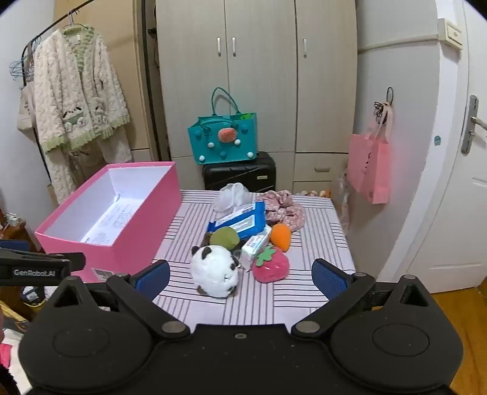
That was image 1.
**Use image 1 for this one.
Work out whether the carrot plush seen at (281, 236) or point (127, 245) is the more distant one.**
The carrot plush seen at (281, 236)

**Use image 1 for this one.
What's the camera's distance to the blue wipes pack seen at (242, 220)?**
16.0 inches

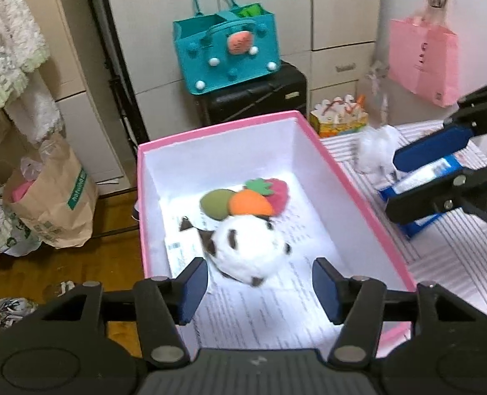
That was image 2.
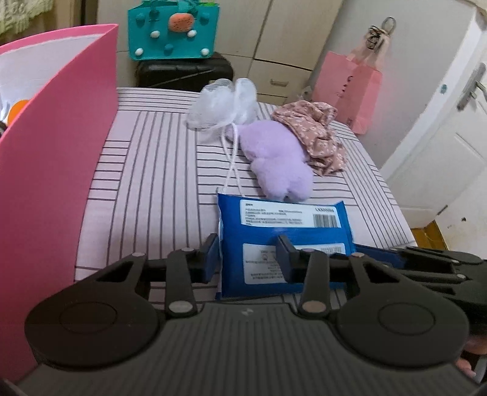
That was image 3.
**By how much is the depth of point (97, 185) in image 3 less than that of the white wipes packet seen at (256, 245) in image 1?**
7.8 inches

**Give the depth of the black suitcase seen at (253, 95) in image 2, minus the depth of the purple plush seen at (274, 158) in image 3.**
27.2 inches

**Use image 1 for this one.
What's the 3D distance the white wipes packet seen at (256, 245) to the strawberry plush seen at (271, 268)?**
1.9 inches

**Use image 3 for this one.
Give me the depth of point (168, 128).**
9.4 inches

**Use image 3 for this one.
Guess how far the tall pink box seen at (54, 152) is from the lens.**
3.7 inches

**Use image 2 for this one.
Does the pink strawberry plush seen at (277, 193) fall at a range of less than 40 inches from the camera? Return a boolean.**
True

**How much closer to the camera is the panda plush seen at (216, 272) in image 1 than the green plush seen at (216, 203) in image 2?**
3.3 inches

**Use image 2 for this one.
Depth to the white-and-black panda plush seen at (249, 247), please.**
11.8 inches

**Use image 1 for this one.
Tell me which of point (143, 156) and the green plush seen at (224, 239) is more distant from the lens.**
Point (143, 156)

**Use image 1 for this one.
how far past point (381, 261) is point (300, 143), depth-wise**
12.7 inches

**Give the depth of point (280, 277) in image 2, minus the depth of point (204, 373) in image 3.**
12.0 inches

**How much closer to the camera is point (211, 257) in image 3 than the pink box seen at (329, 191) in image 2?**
8.6 inches

